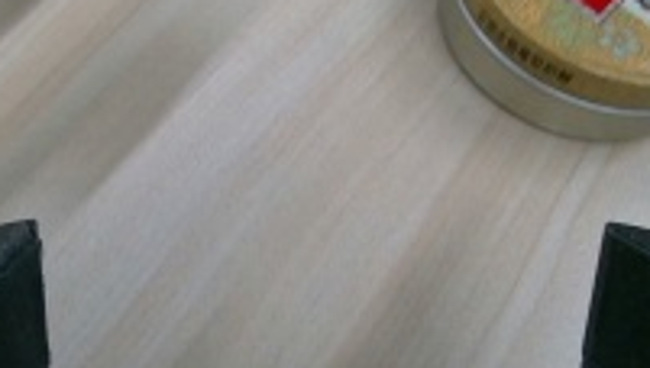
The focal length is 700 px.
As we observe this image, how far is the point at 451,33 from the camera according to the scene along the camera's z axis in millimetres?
169

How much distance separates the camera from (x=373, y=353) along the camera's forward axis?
0.138 m

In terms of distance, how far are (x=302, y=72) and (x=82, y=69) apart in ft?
0.165

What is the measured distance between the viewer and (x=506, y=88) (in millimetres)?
161

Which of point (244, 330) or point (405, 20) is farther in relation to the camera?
point (405, 20)

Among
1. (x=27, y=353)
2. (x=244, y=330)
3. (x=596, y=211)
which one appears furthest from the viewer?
(x=596, y=211)

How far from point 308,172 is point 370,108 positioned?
0.073 feet

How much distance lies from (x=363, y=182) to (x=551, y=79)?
0.143 feet

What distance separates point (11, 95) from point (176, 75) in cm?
3.7

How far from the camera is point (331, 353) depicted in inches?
5.39

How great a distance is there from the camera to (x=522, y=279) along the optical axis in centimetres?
15.0

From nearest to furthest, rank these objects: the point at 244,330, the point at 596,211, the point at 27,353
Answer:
the point at 27,353
the point at 244,330
the point at 596,211

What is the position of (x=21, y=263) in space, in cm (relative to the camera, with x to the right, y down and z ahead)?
(-3.7, 1.0, 8.1)

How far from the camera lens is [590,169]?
164mm

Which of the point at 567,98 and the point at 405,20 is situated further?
the point at 405,20

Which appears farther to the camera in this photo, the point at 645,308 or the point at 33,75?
the point at 33,75

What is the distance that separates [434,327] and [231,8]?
0.088m

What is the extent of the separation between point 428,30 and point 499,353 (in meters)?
0.078

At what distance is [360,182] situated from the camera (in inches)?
6.06

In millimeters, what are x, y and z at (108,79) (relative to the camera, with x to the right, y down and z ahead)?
(-49, -24, 156)

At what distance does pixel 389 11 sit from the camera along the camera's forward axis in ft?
0.575

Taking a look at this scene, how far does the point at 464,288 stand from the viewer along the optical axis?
14.7 cm

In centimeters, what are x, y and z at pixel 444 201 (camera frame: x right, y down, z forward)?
(2.5, 0.4, 15.5)
